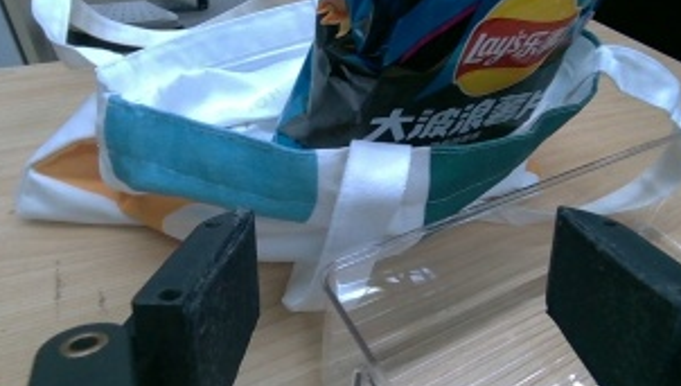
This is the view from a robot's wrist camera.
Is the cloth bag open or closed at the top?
The cloth bag is open at the top.
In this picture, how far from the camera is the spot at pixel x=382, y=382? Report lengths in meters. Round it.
0.15 m.
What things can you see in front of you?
A cloth tote bag, a Lay's chip bag, a clear plastic container and a wooden table
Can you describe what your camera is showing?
Between two black gripper fingers, a clear plastic container sits on a light wooden table in front of a white, teal and orange cloth bag with a dark Lay's chip bag sticking out of it.
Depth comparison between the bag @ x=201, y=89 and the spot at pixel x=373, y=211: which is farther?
The bag @ x=201, y=89.
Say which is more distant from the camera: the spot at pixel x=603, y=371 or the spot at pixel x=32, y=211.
The spot at pixel x=32, y=211.
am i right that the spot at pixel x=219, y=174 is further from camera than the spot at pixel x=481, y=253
Nope.
